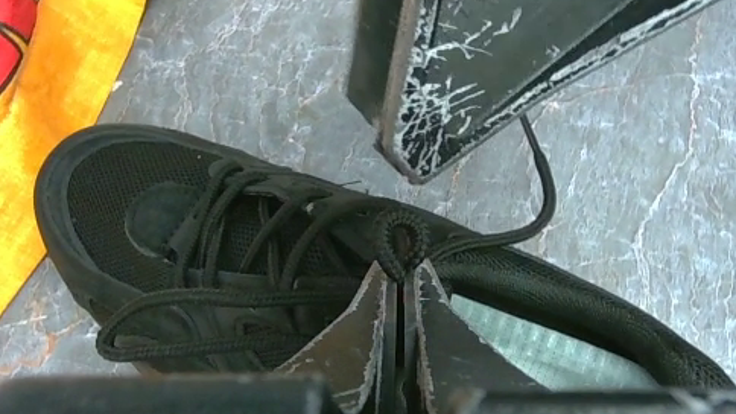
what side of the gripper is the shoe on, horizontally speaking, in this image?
Left.

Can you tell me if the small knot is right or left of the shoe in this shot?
Right.

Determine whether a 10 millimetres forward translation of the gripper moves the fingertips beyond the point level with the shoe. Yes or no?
No.

